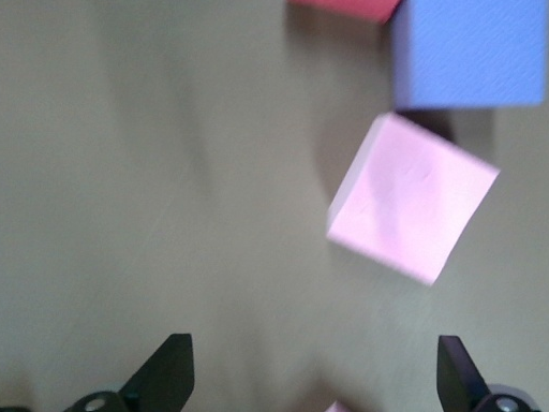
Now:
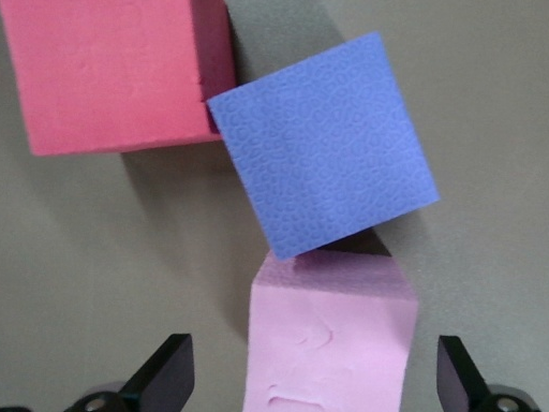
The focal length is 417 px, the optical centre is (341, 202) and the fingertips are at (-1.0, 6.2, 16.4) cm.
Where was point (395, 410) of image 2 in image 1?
[450, 247]
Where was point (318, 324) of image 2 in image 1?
[422, 164]
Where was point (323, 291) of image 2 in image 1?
[434, 141]
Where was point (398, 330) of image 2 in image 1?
[473, 192]
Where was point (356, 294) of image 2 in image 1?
[456, 153]
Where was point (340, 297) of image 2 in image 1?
[444, 151]
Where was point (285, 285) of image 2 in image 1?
[409, 127]
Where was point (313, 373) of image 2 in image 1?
[402, 199]
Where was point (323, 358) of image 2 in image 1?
[413, 190]
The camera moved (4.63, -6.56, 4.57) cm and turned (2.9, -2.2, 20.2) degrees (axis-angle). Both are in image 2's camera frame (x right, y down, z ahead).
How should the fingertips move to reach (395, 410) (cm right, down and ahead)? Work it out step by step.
Match in image 1: (450, 247)
Lens distortion: small
Corrected for the turn = (450, 247) rotated by (-2.9, 2.2, -20.2) degrees = (480, 225)
Parallax in y = 225 - 410 = -185 px
Pixels from centre = 225 - 202 = 23 px
Depth = (focal length * move down - pixels from centre * move ahead) / parallax = (417 * (-6.56) - 23 * 4.57) / (-185) = (-2735.52 - 105.11) / (-185) = -2840.63 / (-185) = 15.4 cm
Right of the camera = (x - centre x) * depth / focal length = (395 - 341) * 15.4 / 417 = 2.0 cm
Down from the camera = (y - centre y) * depth / focal length = (410 - 202) * 15.4 / 417 = 7.7 cm
Offset = (right, down, depth) - fingertips = (2.0, 7.7, 15.4) - (-1.0, 6.2, 16.4) = (3.0, 1.5, -1.0) cm
Would the fingertips close on that exact spot? maybe
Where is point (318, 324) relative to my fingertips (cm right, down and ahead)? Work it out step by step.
Match in image 1: (422, 164)
Lens distortion: small
Corrected for the turn = (422, 164) rotated by (-2.9, 2.2, -20.2) degrees = (423, 156)
Parallax in y = 156 - 324 = -168 px
Pixels from centre = 156 - 202 = -46 px
Depth = (focal length * move down - pixels from centre * move ahead) / parallax = (417 * (-6.56) - (-46) * 4.57) / (-168) = (-2735.52 - (-210.22)) / (-168) = -2525.3 / (-168) = 15.0 cm
Right of the camera = (x - centre x) * depth / focal length = (318 - 341) * 15.0 / 417 = -0.8 cm
Down from the camera = (y - centre y) * depth / focal length = (324 - 202) * 15.0 / 417 = 4.4 cm
Offset = (right, down, depth) - fingertips = (-0.8, 4.4, 15.0) - (-1.0, 6.2, 16.4) = (0.2, -1.8, -1.4) cm
Would the fingertips close on that exact spot? no
